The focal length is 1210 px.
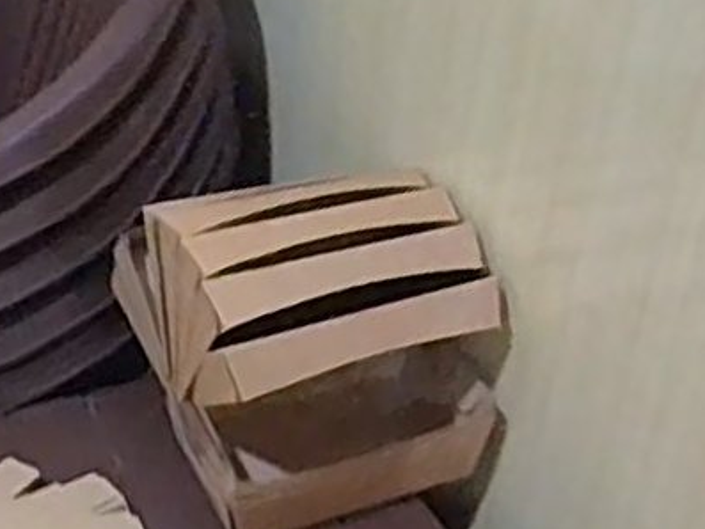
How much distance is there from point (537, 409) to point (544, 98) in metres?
0.190

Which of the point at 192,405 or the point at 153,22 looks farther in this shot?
the point at 153,22

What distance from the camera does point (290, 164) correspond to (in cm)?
99.6

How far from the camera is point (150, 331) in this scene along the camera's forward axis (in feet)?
2.604

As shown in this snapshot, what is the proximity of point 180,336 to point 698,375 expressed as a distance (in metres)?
0.303

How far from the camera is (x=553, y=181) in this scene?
2.300ft

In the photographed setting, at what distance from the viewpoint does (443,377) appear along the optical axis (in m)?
0.822

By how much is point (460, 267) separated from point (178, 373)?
186 millimetres

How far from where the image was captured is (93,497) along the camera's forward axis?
28.85 inches

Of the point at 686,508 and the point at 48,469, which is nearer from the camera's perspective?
the point at 686,508

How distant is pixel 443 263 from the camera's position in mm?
751

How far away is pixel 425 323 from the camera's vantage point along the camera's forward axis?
733mm

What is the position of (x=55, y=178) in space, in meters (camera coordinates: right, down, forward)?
(-0.203, -0.059, 0.816)

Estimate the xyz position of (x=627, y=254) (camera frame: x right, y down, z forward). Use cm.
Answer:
(14.6, -0.6, 66.2)

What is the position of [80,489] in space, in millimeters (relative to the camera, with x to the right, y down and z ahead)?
(-166, 137, 736)

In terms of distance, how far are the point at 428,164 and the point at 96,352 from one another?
267 millimetres

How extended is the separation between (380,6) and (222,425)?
0.306m

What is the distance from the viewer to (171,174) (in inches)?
34.48

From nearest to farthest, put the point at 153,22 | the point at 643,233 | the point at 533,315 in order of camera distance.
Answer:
the point at 643,233
the point at 533,315
the point at 153,22

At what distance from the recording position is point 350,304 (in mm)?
720

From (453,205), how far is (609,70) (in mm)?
162

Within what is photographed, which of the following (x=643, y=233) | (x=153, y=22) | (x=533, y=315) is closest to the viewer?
(x=643, y=233)

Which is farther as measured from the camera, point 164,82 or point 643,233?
point 164,82
